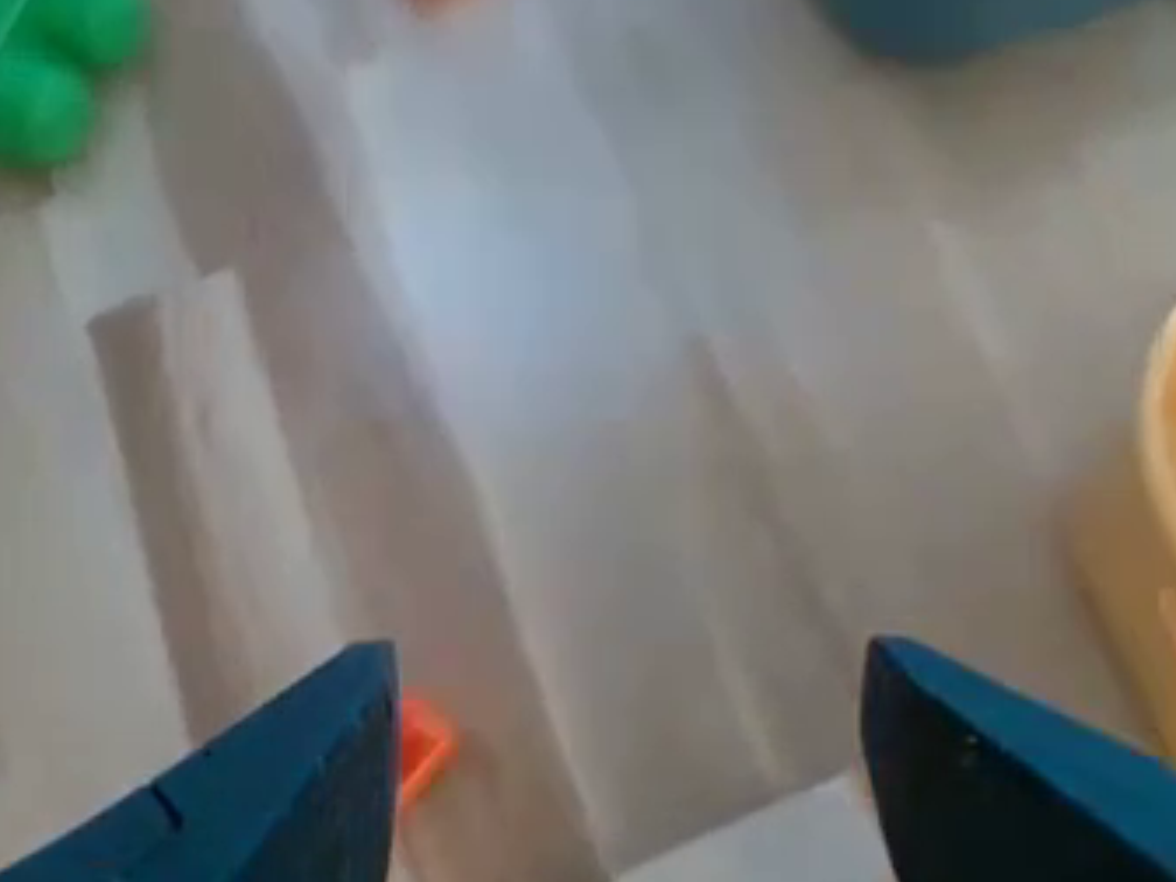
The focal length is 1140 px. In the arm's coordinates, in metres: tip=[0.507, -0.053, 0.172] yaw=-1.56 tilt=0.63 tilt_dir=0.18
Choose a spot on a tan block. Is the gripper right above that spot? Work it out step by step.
Tan block: at (754, 880)
Spot straight below the gripper: (663, 755)
Offset right in the picture ≈ 0.021 m
Offset up in the picture ≈ -0.028 m
Picture right, in the arm's axes = (cos(yaw), sin(yaw)) = (cos(-1.56), sin(-1.56)) = (0.011, -1.000)
Picture up, in the arm's axes = (-sin(yaw), cos(yaw)) = (1.000, 0.011)
Move = offset right × picture right + offset up × picture up = 0.021 × (0.011, -1.000) + (-0.028) × (1.000, 0.011) = (-0.028, -0.021) m
Target = tip + move = (0.507, -0.053) + (-0.028, -0.021) = (0.479, -0.074) m
Distance to move = √((-0.028)² + (-0.021)²) = 0.035 m
Lined up (within 0.02 m)? 0.035 ≥ 0.02, so no
